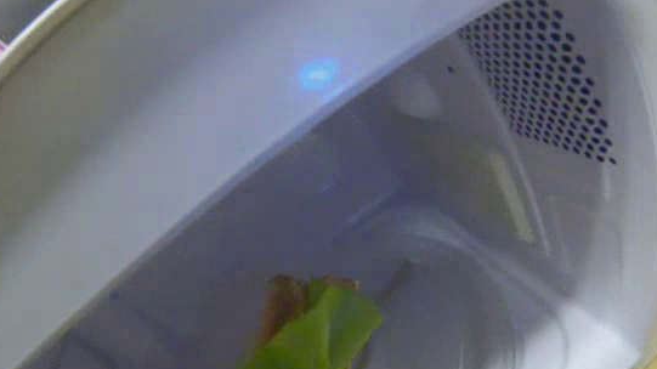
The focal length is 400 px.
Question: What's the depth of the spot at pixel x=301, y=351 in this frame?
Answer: 105 mm

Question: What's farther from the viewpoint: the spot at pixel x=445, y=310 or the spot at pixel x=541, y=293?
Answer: the spot at pixel x=445, y=310

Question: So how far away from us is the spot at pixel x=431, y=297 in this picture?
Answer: 242 mm

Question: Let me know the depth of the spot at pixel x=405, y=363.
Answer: 210 mm

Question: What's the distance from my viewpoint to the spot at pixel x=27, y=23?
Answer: 314 mm

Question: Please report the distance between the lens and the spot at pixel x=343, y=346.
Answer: 115 mm

